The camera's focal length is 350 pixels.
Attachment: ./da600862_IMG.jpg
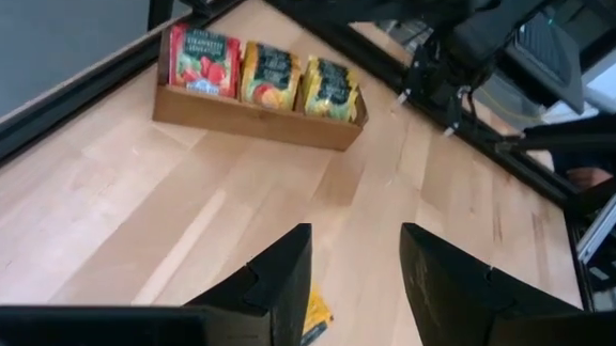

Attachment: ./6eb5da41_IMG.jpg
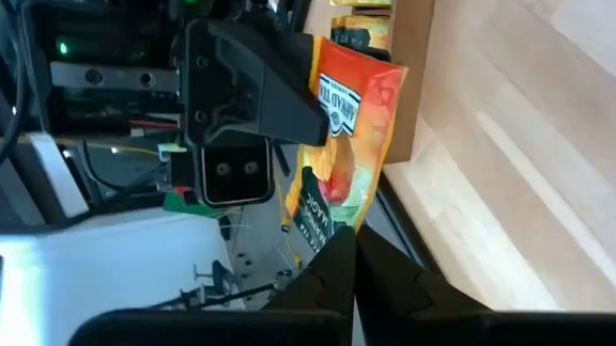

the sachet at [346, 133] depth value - 4.9 inches.
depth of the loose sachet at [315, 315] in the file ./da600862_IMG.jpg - 12.9 inches.
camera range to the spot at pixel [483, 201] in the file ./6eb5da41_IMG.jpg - 12.6 inches.
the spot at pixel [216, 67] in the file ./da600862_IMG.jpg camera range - 14.9 inches.
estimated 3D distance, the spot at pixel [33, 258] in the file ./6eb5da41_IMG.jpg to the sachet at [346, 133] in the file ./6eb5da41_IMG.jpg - 179.6 inches.
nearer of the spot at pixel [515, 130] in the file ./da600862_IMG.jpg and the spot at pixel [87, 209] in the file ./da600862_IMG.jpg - The spot at pixel [87, 209] in the file ./da600862_IMG.jpg.
